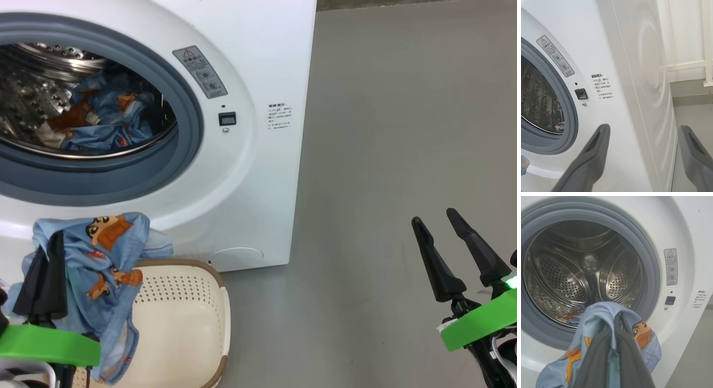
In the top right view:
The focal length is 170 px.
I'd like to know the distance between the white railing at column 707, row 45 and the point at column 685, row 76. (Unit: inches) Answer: 7.6 inches.
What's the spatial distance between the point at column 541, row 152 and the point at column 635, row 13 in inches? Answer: 14.4 inches.
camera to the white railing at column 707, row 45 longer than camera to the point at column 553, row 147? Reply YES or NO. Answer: YES.
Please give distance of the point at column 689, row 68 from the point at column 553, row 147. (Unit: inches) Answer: 26.8 inches.
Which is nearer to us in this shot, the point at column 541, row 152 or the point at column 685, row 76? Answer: The point at column 541, row 152.
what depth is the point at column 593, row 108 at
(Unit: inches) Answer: 11.3 inches.
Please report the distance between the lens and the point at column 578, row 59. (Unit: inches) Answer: 9.7 inches.
